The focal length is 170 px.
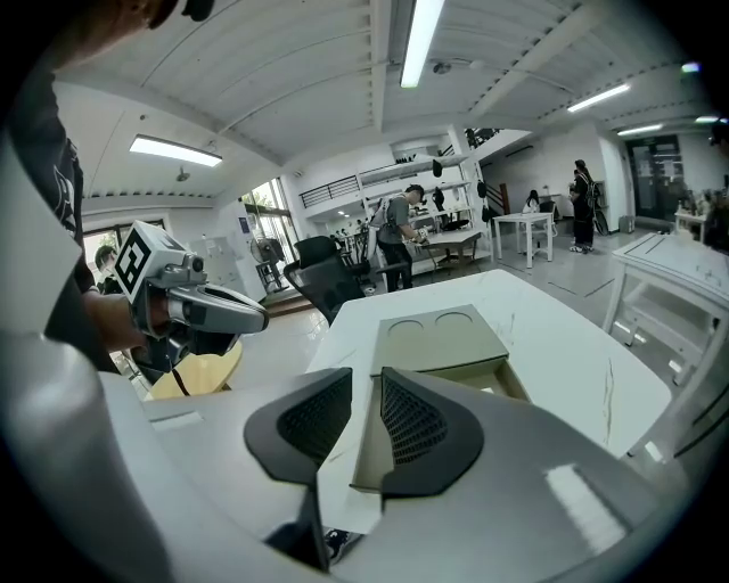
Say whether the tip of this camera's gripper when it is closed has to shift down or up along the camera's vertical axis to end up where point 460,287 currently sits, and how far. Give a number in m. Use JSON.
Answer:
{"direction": "up", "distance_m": 0.045}

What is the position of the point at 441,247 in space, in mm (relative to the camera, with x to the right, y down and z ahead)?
(919, -456, 1956)

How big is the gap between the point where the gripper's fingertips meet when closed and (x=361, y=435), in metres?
0.21

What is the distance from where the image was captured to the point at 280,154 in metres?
2.56

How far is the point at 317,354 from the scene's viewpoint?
454mm

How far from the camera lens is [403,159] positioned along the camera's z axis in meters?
5.08

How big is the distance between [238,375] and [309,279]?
1.79 meters

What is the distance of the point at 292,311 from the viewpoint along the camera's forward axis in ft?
10.17

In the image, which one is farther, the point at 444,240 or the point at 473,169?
the point at 473,169

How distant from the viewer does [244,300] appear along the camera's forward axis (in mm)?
187

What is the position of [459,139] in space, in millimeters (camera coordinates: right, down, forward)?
(1737, -2693, 2364)

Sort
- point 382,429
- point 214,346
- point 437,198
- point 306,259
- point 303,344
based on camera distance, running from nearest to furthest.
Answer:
point 214,346 → point 382,429 → point 306,259 → point 303,344 → point 437,198

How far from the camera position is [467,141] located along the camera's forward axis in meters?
2.36

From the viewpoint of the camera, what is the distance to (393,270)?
1.24 metres

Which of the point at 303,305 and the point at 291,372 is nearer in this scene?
the point at 291,372

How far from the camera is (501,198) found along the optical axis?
4.27 metres

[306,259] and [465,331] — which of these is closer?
[465,331]

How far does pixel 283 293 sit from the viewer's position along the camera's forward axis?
3.82 m

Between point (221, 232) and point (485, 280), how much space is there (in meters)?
4.60

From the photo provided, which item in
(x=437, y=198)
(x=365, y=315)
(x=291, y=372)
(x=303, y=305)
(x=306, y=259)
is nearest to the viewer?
(x=365, y=315)

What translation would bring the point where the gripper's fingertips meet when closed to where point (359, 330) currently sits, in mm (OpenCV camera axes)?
(-12, 88, 415)

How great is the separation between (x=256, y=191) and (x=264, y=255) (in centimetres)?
241.6

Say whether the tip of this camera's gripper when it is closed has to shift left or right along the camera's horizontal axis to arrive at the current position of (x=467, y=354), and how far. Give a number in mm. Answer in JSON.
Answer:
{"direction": "right", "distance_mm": 181}

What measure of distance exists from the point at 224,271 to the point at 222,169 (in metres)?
1.99

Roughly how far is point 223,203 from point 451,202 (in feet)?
19.65

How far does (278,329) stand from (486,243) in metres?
3.98

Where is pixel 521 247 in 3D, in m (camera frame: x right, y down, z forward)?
(3.050, -0.737, 2.650)
